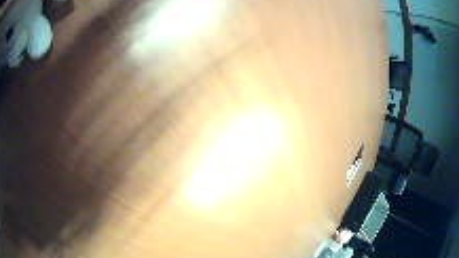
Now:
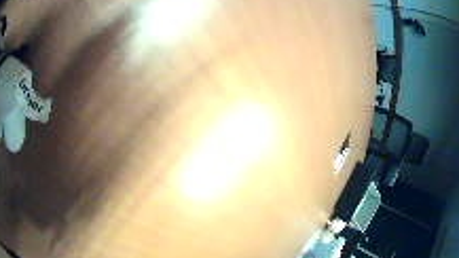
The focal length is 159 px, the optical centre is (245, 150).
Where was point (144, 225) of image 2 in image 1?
[150, 234]
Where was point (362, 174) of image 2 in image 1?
[372, 183]
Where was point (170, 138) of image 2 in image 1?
[181, 141]
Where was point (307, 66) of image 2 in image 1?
[325, 71]
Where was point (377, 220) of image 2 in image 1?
[385, 230]
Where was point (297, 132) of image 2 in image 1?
[312, 139]
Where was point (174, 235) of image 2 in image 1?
[181, 245]
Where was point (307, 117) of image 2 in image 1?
[323, 124]
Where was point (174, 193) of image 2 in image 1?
[183, 201]
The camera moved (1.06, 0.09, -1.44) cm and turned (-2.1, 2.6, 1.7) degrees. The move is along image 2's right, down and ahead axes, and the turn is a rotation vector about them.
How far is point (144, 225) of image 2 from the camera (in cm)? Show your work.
Match in image 1: (150, 234)
Lens distortion: too large to triangulate
Estimated depth ≈ 15.7 cm
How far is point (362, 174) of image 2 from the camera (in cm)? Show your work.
Match in image 1: (372, 183)
Lens distortion: too large to triangulate
Estimated depth ≈ 95.2 cm
